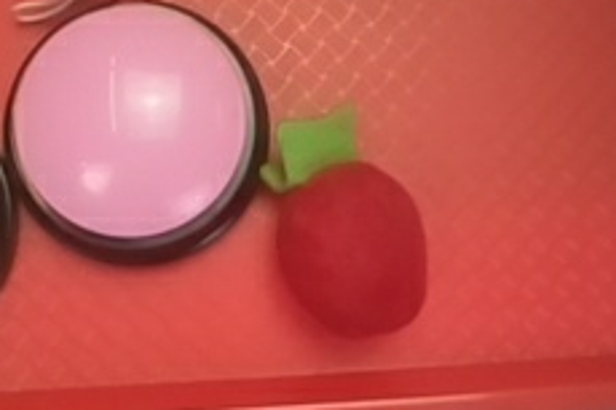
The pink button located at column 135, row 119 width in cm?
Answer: about 7.8 centimetres
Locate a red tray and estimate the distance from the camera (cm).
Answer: column 603, row 151, 29.8 centimetres
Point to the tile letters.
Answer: not in frame
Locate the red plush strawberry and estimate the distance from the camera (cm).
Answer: column 352, row 247, 26.2 centimetres
